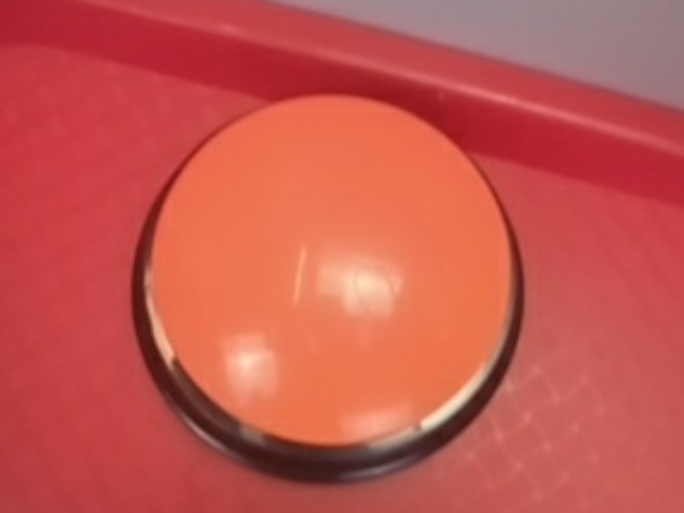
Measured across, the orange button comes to 76 millimeters.
